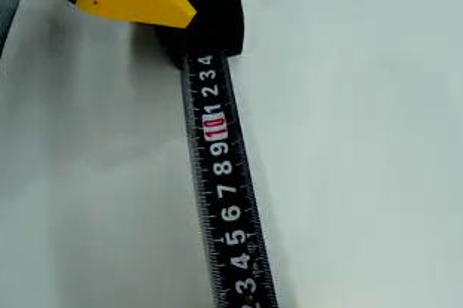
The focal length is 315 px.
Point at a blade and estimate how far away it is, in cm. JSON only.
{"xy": [225, 182], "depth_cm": 12.8}
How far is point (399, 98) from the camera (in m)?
0.15
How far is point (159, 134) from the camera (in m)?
0.15
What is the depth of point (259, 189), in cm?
14.3
